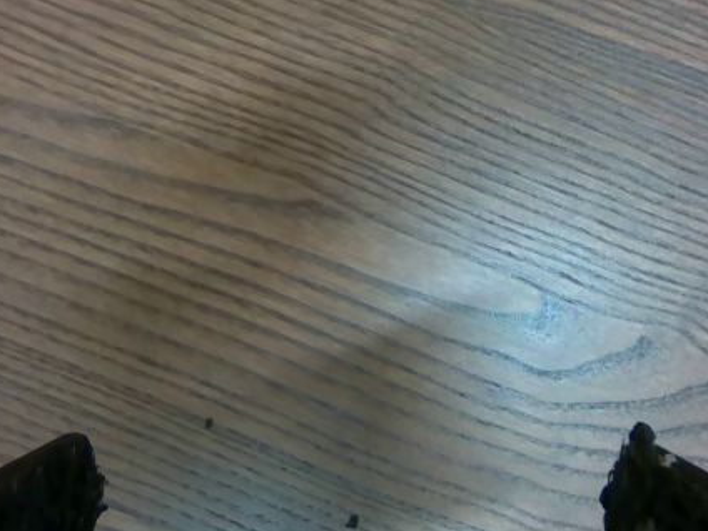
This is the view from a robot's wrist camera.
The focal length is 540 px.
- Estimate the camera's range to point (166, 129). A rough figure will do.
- 19 cm
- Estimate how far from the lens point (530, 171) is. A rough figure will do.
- 19 cm
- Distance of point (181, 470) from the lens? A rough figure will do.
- 18 cm
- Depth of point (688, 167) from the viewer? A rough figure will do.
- 18 cm
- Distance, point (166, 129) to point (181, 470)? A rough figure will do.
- 12 cm
